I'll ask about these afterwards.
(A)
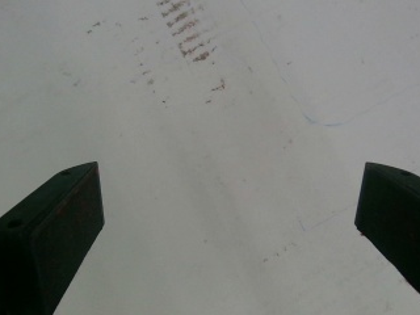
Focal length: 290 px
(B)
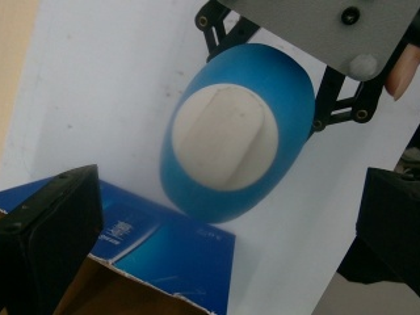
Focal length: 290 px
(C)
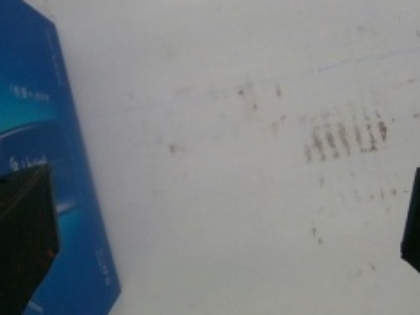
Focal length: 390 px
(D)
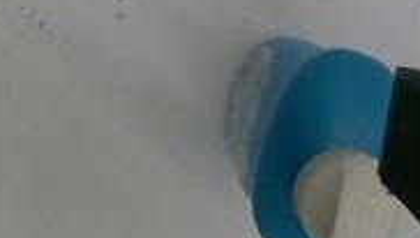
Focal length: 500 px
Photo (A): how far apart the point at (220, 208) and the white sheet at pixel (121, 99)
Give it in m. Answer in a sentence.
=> Between the point at (220, 208) and the white sheet at pixel (121, 99), the distance is 0.14 m.
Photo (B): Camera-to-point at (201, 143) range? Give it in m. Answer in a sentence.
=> The range from the camera to the point at (201, 143) is 0.08 m.
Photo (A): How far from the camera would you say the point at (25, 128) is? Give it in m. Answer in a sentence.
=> The camera depth at the point at (25, 128) is 0.25 m.
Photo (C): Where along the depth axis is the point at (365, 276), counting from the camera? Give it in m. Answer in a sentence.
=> The z-distance from the camera to the point at (365, 276) is 0.35 m.
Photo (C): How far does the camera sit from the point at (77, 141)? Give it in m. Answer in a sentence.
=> The camera's distance to the point at (77, 141) comes out to 0.32 m.
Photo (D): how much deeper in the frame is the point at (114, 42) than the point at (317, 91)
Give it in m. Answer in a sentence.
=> Measured from the camera, the point at (114, 42) sits behind the point at (317, 91) by 0.15 m.
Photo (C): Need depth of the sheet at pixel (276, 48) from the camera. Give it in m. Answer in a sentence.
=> The depth of the sheet at pixel (276, 48) is 0.33 m.
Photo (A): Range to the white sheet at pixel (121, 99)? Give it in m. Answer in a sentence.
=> The camera depth at the white sheet at pixel (121, 99) is 0.26 m.
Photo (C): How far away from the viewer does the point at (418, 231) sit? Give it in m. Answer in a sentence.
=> Measured from the camera, the point at (418, 231) is 0.09 m away.
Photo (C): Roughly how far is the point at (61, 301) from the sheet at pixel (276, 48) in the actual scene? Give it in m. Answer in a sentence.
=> The actual distance between the point at (61, 301) and the sheet at pixel (276, 48) is close to 0.25 m.
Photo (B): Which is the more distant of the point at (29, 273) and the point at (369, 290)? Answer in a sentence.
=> Of the point at (29, 273) and the point at (369, 290), the one farther from the camera is the point at (369, 290).
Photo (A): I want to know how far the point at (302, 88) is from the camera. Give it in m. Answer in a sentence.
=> Looking through the camera, the point at (302, 88) is about 0.28 m away.
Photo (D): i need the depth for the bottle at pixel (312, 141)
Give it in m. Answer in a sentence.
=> The image puts the bottle at pixel (312, 141) at a depth of 0.18 m.
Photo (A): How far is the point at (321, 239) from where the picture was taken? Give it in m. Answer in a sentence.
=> The range from the camera to the point at (321, 239) is 0.27 m.
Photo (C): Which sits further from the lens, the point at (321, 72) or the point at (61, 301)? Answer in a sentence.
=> Of the point at (61, 301) and the point at (321, 72), the one with the larger depth is the point at (321, 72).
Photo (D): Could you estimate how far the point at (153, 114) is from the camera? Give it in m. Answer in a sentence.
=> The distance between the lens and the point at (153, 114) is 0.36 m.
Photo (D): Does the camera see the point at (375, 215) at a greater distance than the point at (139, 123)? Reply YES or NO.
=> NO.
